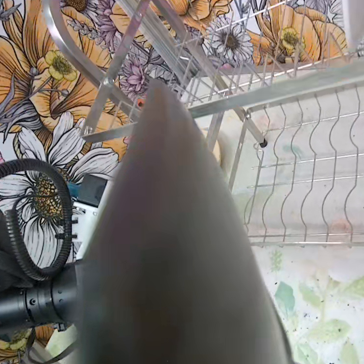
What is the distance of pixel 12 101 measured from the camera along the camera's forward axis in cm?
74.3

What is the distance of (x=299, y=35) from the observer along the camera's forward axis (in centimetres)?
67.2

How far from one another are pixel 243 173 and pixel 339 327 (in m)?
0.328

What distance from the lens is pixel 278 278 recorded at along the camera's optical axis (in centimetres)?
48.9

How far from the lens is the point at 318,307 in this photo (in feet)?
1.408

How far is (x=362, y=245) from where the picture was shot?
426mm

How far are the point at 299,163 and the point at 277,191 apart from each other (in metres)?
0.062

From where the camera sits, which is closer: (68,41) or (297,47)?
(68,41)

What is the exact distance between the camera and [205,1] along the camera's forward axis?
74.8 centimetres

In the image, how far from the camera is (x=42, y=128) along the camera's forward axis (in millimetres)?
779

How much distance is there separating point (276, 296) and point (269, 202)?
0.156 metres

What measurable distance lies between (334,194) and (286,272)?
14.1cm

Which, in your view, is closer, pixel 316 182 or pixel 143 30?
pixel 316 182

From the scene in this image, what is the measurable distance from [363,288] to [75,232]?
1.193 feet

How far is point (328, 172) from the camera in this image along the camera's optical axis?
1.704 feet

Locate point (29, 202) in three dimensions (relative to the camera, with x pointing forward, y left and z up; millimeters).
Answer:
(781, 300, -43)

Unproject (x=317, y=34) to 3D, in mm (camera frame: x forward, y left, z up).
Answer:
(640, -279, 285)

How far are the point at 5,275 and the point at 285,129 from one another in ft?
1.623

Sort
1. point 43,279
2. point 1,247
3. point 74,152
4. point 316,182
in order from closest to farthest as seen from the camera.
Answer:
1. point 1,247
2. point 43,279
3. point 316,182
4. point 74,152

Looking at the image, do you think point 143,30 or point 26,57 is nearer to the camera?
point 26,57

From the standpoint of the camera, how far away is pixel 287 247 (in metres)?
0.505

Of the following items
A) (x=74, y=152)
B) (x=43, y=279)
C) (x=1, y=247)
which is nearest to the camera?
(x=1, y=247)

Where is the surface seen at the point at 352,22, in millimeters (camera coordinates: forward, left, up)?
(186, -105, 92)
